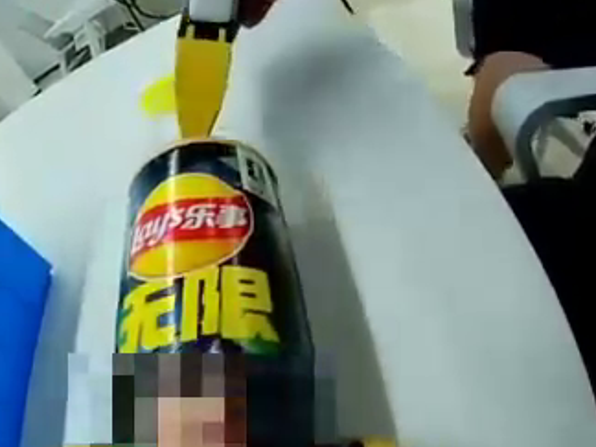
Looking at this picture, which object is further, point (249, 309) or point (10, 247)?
point (10, 247)

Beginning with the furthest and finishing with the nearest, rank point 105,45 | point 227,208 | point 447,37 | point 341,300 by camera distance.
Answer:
point 105,45, point 447,37, point 341,300, point 227,208

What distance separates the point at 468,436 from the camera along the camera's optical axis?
11.3 cm

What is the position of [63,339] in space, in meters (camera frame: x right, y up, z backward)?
(-0.137, -0.067, -0.191)

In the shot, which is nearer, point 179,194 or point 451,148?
point 179,194

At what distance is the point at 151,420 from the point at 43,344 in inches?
6.79

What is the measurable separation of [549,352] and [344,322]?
8.7 cm

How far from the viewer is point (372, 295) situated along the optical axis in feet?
0.524

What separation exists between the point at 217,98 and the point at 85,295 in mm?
141

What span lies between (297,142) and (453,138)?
9.5cm

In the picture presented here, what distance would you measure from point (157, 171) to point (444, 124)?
0.164 metres

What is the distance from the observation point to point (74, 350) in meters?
0.184

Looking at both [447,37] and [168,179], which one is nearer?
[168,179]

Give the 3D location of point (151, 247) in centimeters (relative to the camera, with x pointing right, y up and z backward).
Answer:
(-4.4, -0.7, -11.2)

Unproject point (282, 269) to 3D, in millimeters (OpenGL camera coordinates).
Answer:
(-5, -14, -120)

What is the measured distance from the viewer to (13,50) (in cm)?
338.8

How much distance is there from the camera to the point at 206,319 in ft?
0.312

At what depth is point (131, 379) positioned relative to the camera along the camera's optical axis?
0.084m

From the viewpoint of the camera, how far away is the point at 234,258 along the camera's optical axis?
0.361 feet

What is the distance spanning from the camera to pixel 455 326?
0.462ft

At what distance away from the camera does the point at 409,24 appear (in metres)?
1.903

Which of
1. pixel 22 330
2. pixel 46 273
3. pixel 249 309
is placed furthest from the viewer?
pixel 46 273

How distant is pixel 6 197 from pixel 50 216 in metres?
0.135
